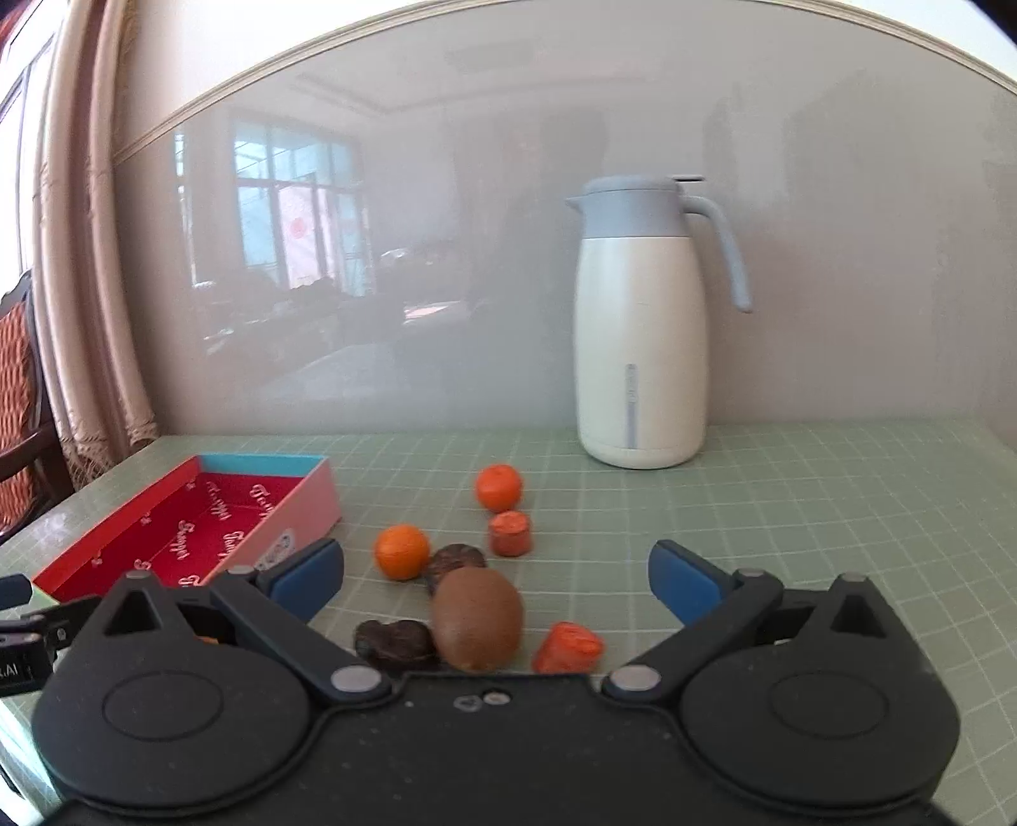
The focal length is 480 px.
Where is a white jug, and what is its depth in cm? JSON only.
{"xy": [642, 344], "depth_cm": 38.5}
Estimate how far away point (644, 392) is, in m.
0.40
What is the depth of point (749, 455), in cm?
42.2
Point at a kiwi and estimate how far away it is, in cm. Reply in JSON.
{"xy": [477, 617], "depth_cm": 22.5}
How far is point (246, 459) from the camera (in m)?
0.40
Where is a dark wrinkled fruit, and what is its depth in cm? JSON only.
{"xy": [396, 640], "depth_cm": 22.4}
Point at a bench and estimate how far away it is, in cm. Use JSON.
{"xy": [827, 509], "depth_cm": 31.9}
